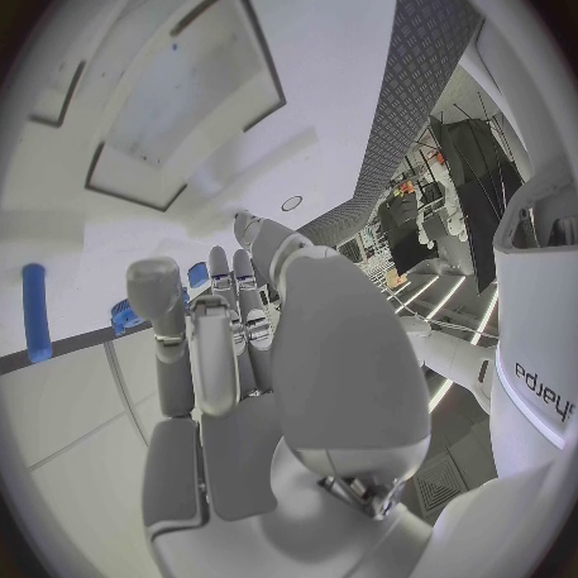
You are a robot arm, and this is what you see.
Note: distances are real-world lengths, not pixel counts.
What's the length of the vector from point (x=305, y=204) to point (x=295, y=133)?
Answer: Approximately 9.4 centimetres.
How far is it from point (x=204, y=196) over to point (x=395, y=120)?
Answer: I'd say 15.9 centimetres.
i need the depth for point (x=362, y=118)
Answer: 8.7 centimetres.
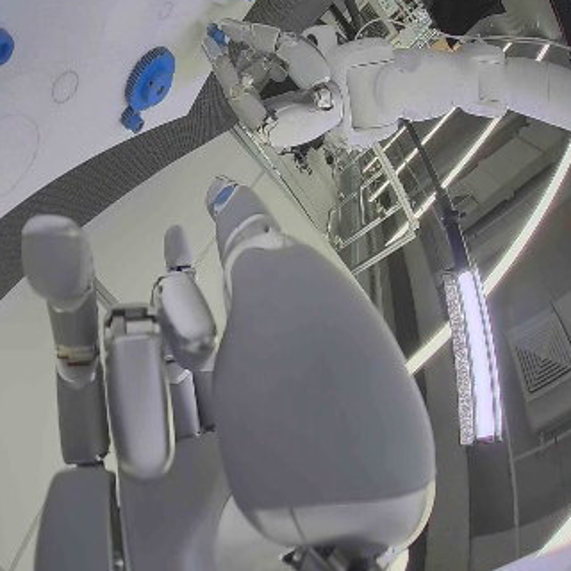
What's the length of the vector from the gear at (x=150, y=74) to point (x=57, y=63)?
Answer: Approximately 10.1 centimetres.
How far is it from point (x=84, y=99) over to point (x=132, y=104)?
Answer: I'd say 5.5 centimetres.
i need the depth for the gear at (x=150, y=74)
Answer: 17.3 centimetres.
